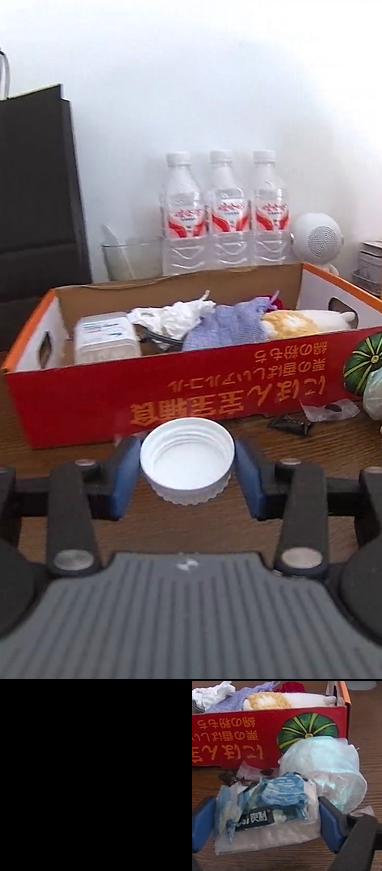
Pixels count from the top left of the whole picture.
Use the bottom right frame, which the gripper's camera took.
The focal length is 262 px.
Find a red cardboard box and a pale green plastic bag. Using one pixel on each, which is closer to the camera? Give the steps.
Red cardboard box: at (209, 747), depth ≈ 27.2 cm
Pale green plastic bag: at (321, 768), depth ≈ 18.3 cm
Compare the depths: 18.3 < 27.2
Closer: pale green plastic bag
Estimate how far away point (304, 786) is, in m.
0.134
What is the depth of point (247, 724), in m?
0.249
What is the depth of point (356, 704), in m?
0.417
